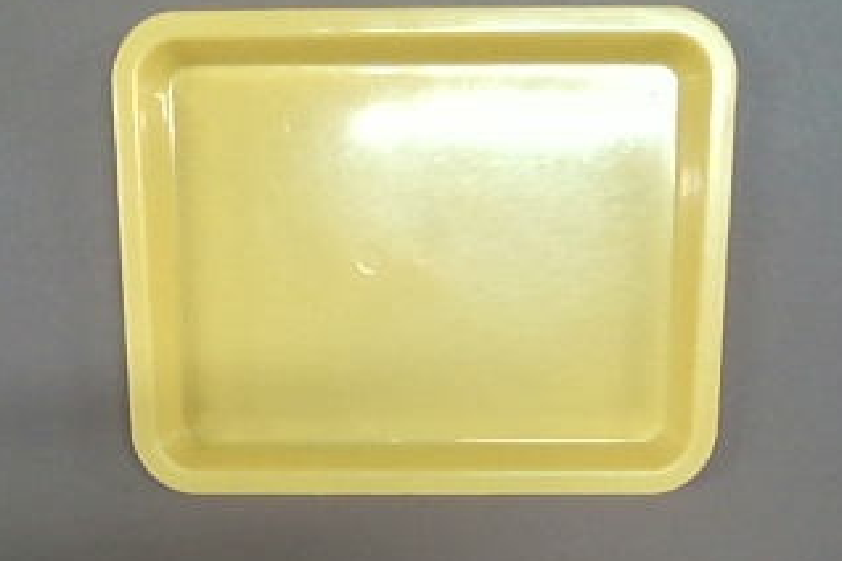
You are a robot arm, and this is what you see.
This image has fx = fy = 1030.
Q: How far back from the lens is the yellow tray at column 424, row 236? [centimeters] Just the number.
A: 58.5
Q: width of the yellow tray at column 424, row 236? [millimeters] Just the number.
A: 329
